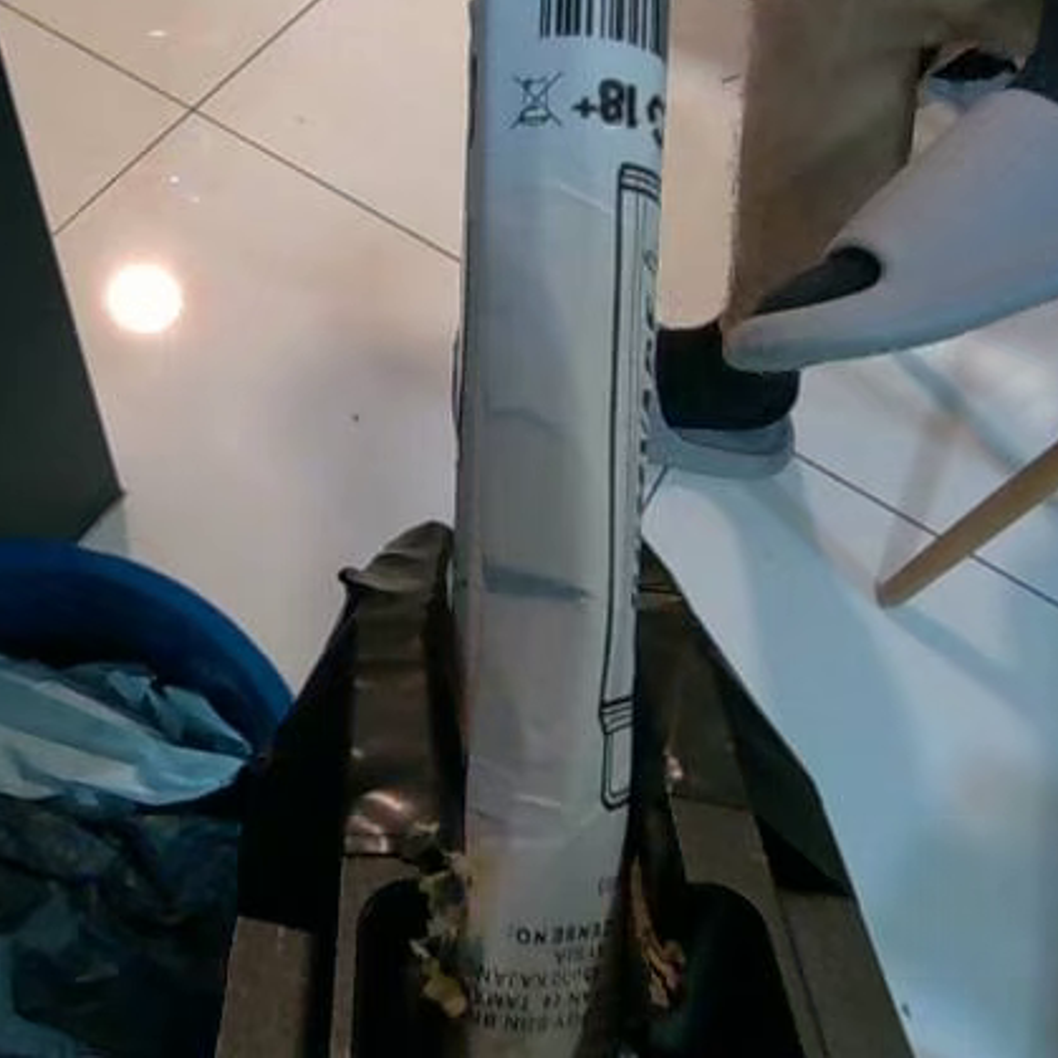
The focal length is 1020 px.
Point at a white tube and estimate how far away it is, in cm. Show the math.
Position in the image: (569, 16)
Edge pixels: (464, 447), (640, 455)
Span in pixels = sqrt((640 - 464)**2 + (455 - 447)**2) = 176 px
Physical span ~ 1.1 cm
Depth = focal length * physical span / span in pixels = 1020 * 1.1 / 176 = 6.4 cm
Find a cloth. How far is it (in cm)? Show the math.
Position in the image: (99, 736)
Edge pixels: (72, 801), (92, 666)
Span in pixels = sqrt((92 - 72)**2 + (801 - 666)**2) = 136 px
Physical span ~ 6.4 cm
Depth = focal length * physical span / span in pixels = 1020 * 6.4 / 136 = 48.0 cm
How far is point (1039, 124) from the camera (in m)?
0.42
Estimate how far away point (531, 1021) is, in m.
0.07
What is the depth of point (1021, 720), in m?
0.76
